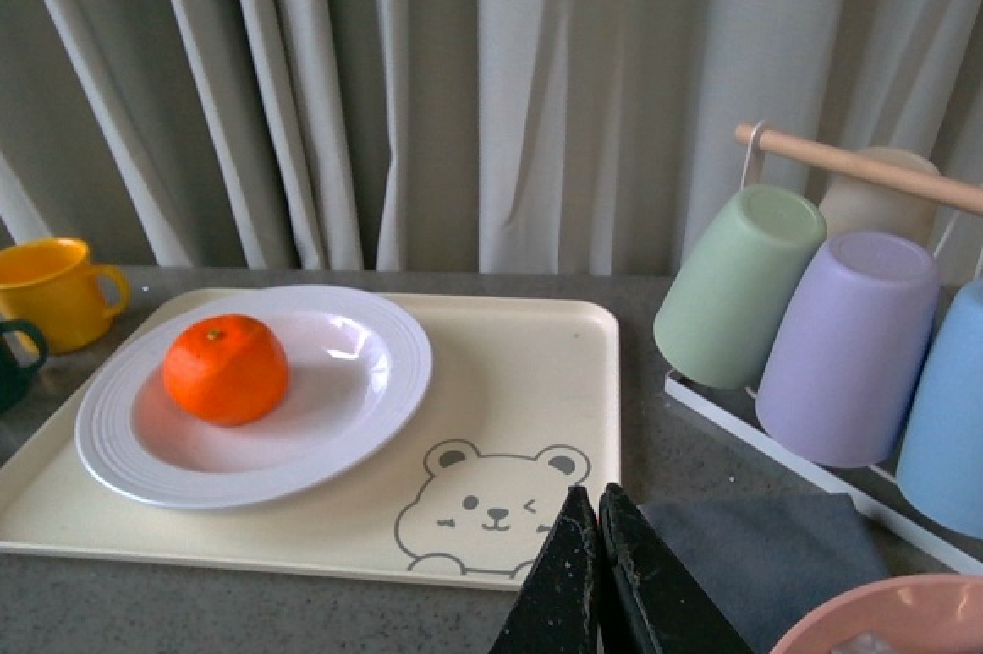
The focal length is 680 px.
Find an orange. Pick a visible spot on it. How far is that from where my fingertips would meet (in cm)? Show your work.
Where the fingertips would meet: pixel (594, 505), depth ≈ 10.0 cm
Orange: pixel (224, 367), depth ≈ 41.6 cm
Forward = object depth − fingertip depth = 41.6 − 10.0 = 31.6 cm
Right of the fingertips ≈ -20.4 cm
Down from the fingertips ≈ -1.4 cm
Straight-line distance = √(forward² + right² + down²) = √(31.6² + (-20.4)² + (-1.4)²) = 37.6 cm
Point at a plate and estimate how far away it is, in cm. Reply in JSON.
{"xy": [359, 354], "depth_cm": 49.3}
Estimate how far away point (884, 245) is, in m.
0.32
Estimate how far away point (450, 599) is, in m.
0.35
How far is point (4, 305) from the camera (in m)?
0.49
